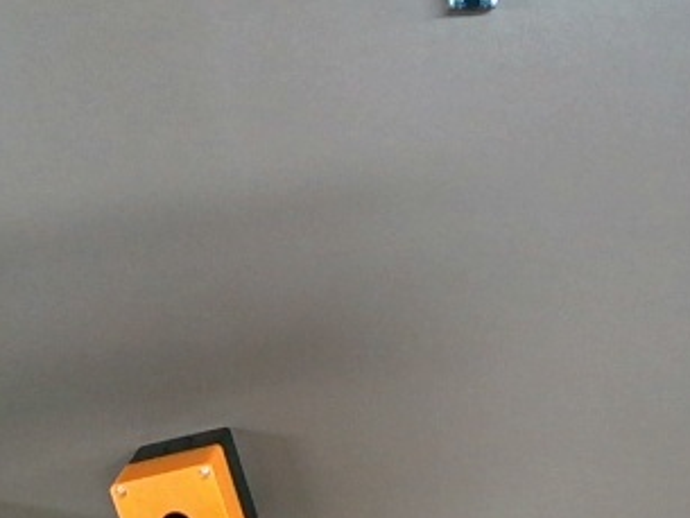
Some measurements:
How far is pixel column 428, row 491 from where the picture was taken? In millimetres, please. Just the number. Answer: 645
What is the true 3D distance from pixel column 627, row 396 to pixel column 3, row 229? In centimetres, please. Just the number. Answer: 45.8
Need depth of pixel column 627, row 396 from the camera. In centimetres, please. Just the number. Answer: 61.7
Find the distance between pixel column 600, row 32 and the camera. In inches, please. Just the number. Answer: 22.3
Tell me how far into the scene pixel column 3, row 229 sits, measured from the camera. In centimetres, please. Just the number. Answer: 62.8
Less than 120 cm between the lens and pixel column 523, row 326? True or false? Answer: true
